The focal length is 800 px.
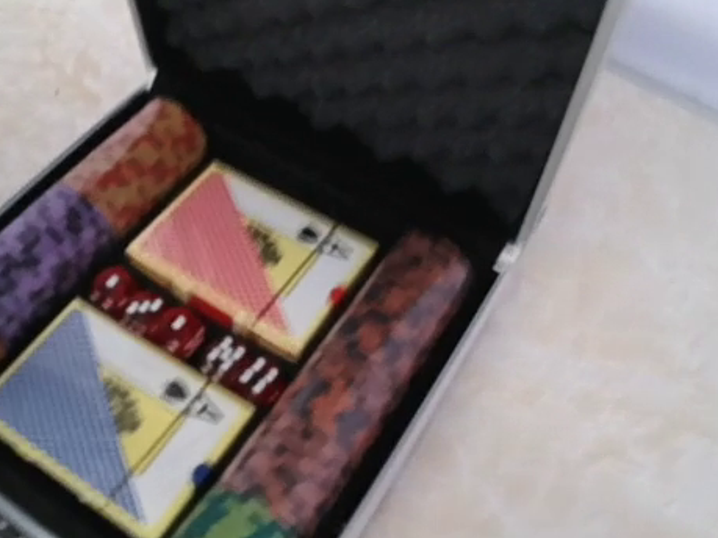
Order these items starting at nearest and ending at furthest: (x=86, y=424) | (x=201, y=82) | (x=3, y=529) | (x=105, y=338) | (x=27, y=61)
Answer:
1. (x=3, y=529)
2. (x=86, y=424)
3. (x=105, y=338)
4. (x=201, y=82)
5. (x=27, y=61)

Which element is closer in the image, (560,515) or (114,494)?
(114,494)

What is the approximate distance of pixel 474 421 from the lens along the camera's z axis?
33.9 cm

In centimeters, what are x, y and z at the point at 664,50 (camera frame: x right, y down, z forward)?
(20.4, -14.5, 50.6)

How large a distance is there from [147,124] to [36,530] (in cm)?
18.8

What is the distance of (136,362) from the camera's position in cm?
30.6

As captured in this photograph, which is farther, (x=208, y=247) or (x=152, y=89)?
(x=152, y=89)

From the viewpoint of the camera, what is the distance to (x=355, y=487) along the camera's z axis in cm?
28.0

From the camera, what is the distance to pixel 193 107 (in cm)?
37.4

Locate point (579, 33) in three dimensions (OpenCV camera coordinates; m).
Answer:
(0.066, -0.070, 0.230)

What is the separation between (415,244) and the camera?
0.337 metres

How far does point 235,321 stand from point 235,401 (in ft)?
0.121

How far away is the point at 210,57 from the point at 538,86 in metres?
0.175

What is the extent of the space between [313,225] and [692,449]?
19.9 cm

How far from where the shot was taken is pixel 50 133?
1.327 ft

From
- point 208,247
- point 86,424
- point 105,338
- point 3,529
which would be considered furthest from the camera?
point 208,247

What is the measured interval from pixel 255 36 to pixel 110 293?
0.128 meters

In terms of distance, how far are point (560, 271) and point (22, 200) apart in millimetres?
259

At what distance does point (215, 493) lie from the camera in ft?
0.874

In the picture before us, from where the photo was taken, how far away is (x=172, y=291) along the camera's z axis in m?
0.335

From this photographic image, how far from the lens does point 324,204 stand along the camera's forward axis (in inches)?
14.21

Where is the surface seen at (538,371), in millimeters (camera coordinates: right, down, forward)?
(82, 46, 357)

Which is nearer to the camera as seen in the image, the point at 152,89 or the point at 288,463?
the point at 288,463
